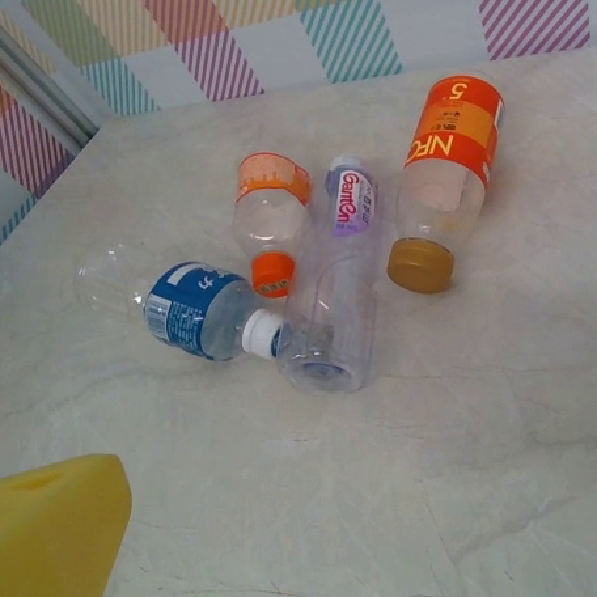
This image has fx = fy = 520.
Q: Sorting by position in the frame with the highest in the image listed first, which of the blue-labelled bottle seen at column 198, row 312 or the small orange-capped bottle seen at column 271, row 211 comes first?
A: the small orange-capped bottle
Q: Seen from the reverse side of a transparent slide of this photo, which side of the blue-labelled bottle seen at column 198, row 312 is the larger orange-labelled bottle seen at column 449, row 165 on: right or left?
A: left
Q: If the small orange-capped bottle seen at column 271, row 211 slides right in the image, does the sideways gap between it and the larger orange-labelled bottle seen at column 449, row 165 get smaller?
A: yes
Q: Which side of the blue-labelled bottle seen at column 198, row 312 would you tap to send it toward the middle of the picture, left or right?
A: left
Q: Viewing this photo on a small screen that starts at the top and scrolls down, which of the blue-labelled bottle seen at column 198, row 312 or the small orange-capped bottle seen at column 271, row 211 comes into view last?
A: the blue-labelled bottle
